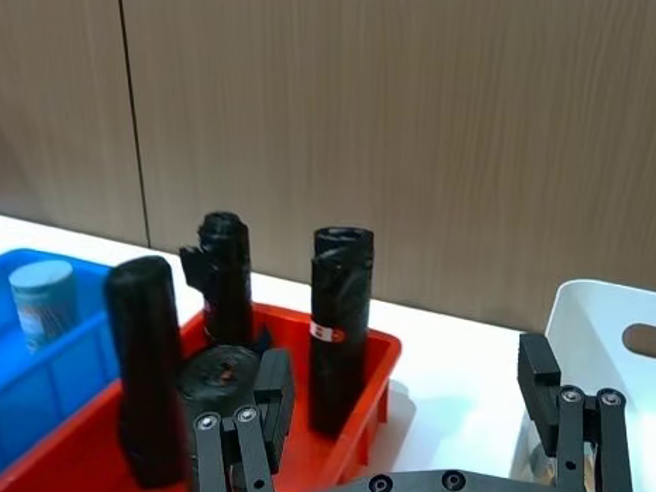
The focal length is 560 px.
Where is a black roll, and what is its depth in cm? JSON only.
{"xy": [344, 250], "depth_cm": 40.2}
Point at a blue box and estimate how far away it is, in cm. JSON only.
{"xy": [9, 395], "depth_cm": 38.7}
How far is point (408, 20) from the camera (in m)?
0.534
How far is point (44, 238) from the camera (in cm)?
74.0
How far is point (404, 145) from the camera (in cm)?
57.6
